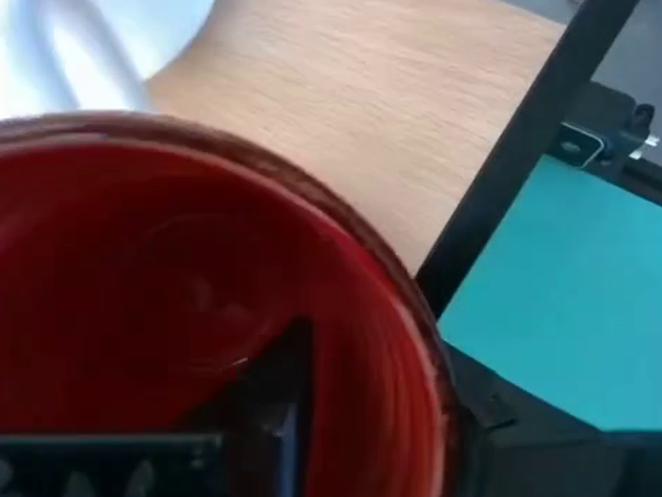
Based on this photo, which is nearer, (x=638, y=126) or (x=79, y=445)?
(x=79, y=445)

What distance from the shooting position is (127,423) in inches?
4.50

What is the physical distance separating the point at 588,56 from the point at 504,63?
1.56 inches

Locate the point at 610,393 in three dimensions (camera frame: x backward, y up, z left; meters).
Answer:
(-0.269, -0.083, -0.160)

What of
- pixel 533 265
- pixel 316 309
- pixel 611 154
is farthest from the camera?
pixel 533 265

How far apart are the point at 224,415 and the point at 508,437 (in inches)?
1.42

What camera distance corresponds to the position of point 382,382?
8.9 centimetres

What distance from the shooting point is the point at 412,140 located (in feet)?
0.502

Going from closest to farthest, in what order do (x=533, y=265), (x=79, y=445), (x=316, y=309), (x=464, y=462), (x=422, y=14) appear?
1. (x=79, y=445)
2. (x=464, y=462)
3. (x=316, y=309)
4. (x=422, y=14)
5. (x=533, y=265)

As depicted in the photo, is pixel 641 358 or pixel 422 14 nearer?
pixel 422 14

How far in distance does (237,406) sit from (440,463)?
34 millimetres

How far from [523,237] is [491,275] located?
30mm

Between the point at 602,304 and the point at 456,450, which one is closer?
the point at 456,450

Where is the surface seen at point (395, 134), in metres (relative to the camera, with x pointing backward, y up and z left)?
(-0.155, 0.038, -0.021)

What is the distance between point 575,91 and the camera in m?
0.111

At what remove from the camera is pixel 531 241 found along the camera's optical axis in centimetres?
28.6

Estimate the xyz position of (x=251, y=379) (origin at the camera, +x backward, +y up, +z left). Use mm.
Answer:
(-72, -21, 13)

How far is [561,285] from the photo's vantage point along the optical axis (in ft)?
0.919

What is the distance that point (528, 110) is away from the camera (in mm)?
113

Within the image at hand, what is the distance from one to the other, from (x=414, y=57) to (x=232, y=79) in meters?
0.068

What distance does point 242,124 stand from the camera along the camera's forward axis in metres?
0.171

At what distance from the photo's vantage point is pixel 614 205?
0.277 m

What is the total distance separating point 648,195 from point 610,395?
11.7 cm
